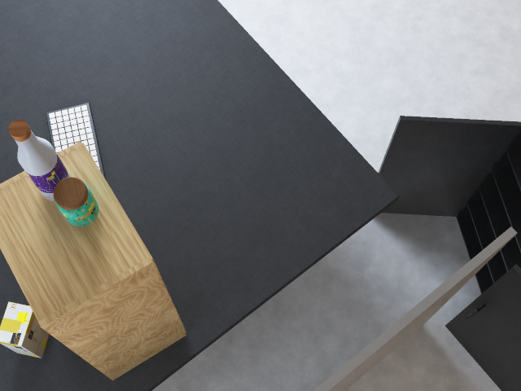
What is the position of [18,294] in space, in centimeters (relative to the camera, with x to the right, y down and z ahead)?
(-64.5, 26.4, 191.3)

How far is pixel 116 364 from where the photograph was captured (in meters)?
1.717

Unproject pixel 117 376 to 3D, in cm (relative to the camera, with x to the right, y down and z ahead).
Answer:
(-36.3, 46.0, 182.3)

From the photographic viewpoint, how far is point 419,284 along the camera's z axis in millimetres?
2618

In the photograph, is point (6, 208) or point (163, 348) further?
point (163, 348)

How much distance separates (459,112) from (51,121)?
162.4 cm

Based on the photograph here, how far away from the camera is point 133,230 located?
1289mm

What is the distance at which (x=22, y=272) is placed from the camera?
4.130 ft

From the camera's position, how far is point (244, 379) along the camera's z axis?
2.488 metres

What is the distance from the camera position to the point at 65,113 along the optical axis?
209.9 cm

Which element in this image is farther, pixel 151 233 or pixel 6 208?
pixel 151 233

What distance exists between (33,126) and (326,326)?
3.972ft

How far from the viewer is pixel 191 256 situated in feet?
6.413

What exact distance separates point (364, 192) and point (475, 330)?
68.8 cm

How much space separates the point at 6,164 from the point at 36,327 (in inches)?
21.13

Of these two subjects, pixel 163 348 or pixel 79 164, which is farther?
pixel 163 348

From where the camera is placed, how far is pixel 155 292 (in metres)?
1.417
